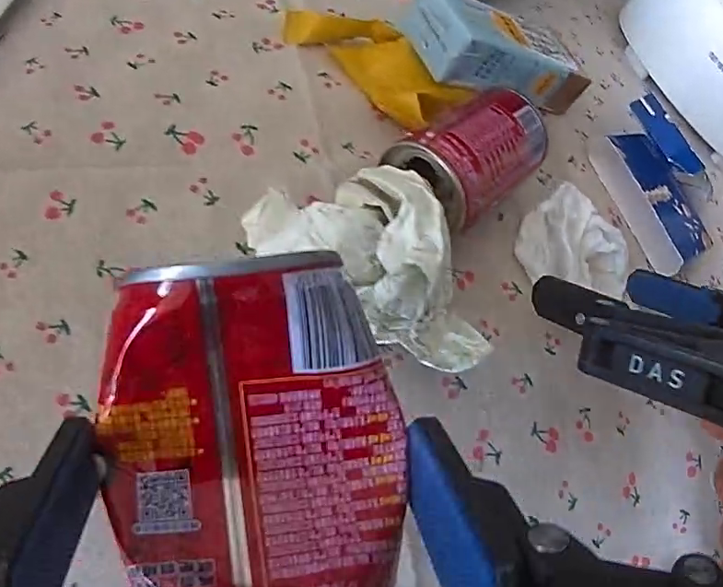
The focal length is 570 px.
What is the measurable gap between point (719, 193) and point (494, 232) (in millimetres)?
289

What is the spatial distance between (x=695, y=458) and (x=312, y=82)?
29.0 cm

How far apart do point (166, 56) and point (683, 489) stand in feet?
1.152

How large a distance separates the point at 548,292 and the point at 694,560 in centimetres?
17.4

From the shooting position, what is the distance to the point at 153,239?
21.4 centimetres

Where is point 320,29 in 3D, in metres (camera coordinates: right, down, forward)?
(-0.018, -0.146, 0.291)

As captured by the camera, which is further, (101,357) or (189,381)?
(101,357)

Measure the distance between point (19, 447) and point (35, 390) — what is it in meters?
0.022

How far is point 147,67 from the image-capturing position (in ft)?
0.817

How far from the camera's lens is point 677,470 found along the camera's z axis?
260 mm

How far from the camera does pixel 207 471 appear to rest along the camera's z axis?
0.320 ft

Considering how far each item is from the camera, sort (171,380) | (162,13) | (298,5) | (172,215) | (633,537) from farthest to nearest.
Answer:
(298,5), (162,13), (633,537), (172,215), (171,380)

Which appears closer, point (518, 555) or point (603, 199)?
point (518, 555)

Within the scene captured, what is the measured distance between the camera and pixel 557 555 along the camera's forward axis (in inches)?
2.93

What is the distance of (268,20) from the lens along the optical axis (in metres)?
0.296

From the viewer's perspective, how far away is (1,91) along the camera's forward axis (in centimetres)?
21.2

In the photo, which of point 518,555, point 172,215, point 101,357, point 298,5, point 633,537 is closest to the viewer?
point 518,555

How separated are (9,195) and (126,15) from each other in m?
0.129

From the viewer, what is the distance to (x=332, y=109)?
0.279 meters

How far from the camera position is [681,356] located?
16.2cm

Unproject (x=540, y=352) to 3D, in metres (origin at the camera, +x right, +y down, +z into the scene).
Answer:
(0.088, 0.028, 0.267)

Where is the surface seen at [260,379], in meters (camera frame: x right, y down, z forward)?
(-0.018, 0.016, 0.101)
